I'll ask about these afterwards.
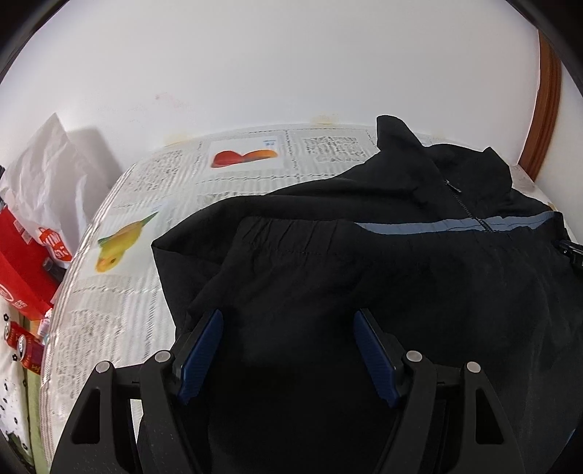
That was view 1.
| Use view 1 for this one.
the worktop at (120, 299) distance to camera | 13 cm. |
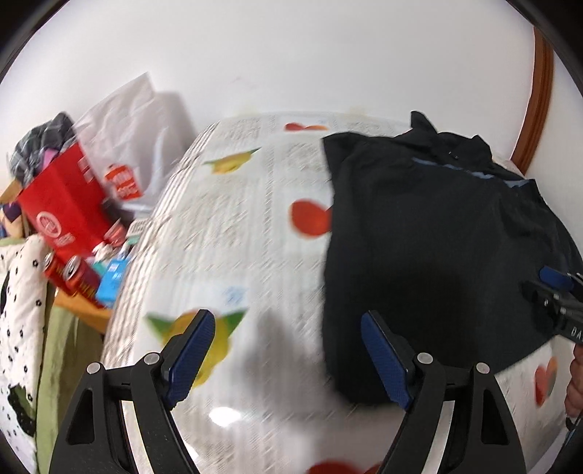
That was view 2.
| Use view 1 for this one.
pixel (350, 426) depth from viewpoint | 7 cm. |
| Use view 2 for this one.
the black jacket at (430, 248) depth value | 16 cm. |
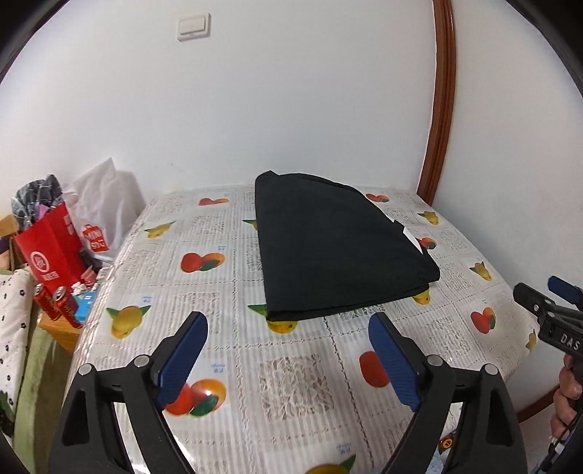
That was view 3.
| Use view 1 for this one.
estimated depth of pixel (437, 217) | 15 cm. |
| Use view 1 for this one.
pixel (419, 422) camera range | 4 cm. |
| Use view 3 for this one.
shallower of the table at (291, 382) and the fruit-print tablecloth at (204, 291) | The table. |
